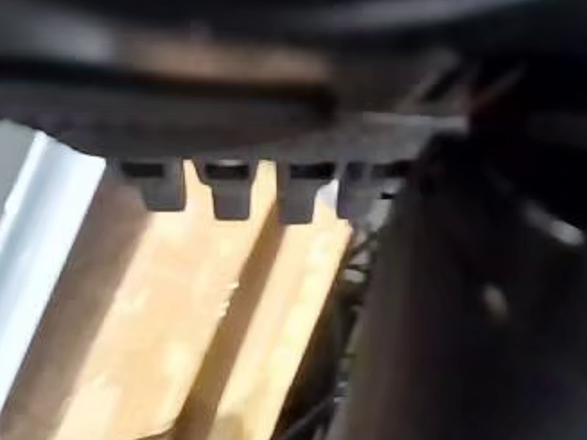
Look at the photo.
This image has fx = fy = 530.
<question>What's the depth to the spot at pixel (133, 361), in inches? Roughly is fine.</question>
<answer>12 inches</answer>
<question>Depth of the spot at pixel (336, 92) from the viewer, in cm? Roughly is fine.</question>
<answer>6 centimetres</answer>
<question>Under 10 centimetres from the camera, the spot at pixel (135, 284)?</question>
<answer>no</answer>
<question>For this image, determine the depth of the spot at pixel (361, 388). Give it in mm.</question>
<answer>63 millimetres</answer>
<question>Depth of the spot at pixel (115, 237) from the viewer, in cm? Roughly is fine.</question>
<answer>27 centimetres</answer>
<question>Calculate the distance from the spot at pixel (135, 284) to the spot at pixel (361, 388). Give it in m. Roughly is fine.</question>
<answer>0.24 metres</answer>
